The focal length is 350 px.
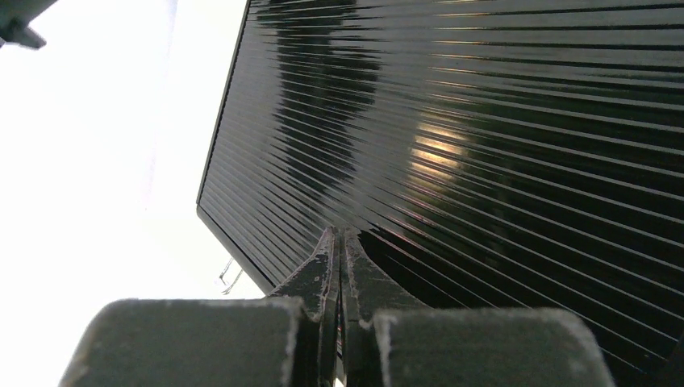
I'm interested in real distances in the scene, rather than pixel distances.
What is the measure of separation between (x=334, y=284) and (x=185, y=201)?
448 millimetres

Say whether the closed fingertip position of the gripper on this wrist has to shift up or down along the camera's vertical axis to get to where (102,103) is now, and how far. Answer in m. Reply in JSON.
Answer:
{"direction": "up", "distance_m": 0.176}

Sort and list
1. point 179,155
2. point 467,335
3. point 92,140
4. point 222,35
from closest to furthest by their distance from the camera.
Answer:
point 467,335 → point 222,35 → point 179,155 → point 92,140

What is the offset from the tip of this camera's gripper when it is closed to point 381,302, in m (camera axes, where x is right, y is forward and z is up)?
(0.010, -0.075, -0.006)

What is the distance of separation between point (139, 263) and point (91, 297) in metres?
0.114

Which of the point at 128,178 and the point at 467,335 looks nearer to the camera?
the point at 467,335

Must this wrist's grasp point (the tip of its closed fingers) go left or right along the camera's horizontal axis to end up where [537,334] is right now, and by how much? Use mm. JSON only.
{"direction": "right", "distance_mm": 19}

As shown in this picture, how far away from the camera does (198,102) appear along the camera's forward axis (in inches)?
18.66

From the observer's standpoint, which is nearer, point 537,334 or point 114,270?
point 537,334

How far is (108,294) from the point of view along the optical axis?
24.99 inches

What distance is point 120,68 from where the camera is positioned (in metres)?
0.623

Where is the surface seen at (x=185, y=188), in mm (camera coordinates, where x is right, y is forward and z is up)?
(-220, 479, 8)

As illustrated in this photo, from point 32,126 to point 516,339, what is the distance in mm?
739

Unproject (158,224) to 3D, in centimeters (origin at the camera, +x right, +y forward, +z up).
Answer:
(-29.7, 55.0, -4.9)

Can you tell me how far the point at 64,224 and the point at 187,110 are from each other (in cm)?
31.3

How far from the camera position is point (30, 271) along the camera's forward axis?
1.835ft

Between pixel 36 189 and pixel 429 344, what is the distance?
28.76 inches

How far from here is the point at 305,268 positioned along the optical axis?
0.314ft

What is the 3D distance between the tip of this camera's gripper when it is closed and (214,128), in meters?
0.334

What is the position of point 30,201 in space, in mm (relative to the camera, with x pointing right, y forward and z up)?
(-506, 553, -12)

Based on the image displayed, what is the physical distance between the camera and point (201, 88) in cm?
47.1

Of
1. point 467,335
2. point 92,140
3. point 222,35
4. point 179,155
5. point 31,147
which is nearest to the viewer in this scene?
point 467,335

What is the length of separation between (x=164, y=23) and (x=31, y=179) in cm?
36.2

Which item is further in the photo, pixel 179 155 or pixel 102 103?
pixel 102 103

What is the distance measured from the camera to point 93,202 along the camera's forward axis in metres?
0.609

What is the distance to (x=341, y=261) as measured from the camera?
103 mm

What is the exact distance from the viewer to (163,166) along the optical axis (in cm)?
56.5
